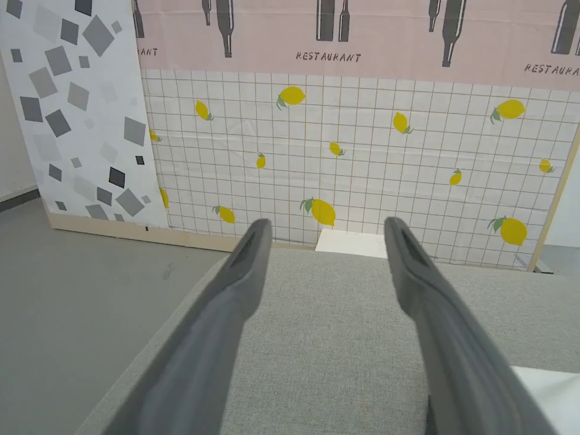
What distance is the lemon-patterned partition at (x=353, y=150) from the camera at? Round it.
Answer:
The camera is 88 centimetres from the lemon-patterned partition at (x=353, y=150).
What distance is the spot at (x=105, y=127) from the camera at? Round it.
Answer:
The camera is 104 centimetres from the spot at (x=105, y=127).
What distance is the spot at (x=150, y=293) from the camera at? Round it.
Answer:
The camera is 99 centimetres from the spot at (x=150, y=293).
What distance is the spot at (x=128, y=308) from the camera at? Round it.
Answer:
The camera is 93 centimetres from the spot at (x=128, y=308).
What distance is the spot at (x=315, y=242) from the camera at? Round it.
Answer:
The camera is 105 centimetres from the spot at (x=315, y=242).
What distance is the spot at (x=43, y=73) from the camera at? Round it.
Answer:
The camera is 100 centimetres from the spot at (x=43, y=73).
